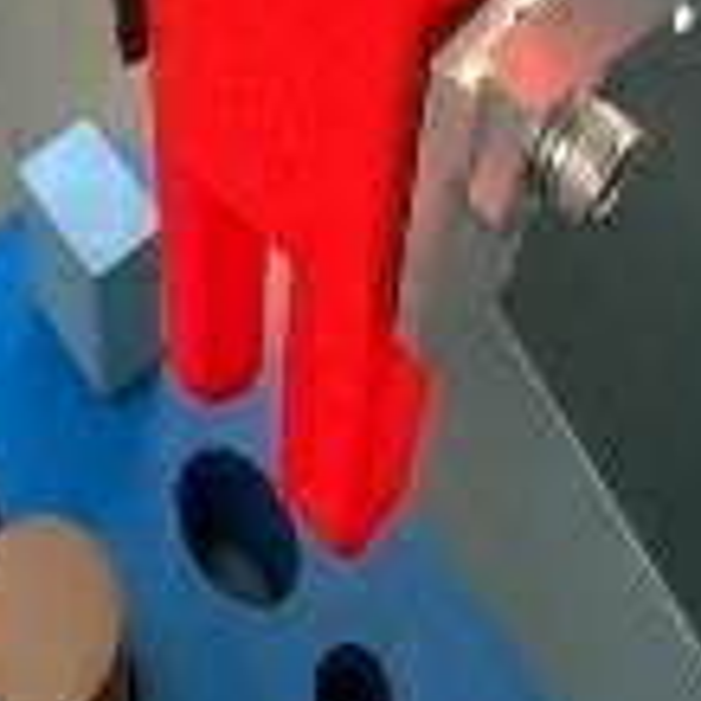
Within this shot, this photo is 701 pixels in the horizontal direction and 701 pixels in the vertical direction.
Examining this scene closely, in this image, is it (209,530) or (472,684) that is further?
(209,530)

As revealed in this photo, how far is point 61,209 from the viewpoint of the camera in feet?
0.94

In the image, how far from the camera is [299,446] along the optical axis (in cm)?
17.5

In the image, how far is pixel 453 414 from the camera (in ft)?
1.29

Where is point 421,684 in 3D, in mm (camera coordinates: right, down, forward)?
(20, 72, 294)

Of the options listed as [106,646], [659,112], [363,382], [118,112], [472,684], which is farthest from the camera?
[118,112]

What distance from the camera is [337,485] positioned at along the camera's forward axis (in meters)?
0.17

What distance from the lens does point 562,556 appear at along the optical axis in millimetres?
376

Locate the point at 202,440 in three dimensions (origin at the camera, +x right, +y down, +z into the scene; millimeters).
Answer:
(-47, 21, 317)

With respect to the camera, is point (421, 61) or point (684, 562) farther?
point (684, 562)

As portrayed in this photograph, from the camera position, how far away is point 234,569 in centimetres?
34.6

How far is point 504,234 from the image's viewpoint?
0.13 m

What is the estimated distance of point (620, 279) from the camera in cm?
37.1

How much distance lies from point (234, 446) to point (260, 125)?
187 millimetres

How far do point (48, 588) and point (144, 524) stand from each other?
0.07m

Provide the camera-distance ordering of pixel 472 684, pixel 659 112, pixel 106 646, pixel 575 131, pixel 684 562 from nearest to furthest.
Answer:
pixel 575 131 → pixel 106 646 → pixel 472 684 → pixel 659 112 → pixel 684 562

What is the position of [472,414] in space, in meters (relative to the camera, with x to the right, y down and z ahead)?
(0.046, 0.019, 0.396)

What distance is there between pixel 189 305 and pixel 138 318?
129 mm

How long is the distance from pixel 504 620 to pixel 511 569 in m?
0.02

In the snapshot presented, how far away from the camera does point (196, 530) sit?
34.3 cm

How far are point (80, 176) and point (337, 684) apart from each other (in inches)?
5.58

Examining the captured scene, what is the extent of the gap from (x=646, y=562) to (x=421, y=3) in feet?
0.98

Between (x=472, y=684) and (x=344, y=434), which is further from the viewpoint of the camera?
(x=472, y=684)
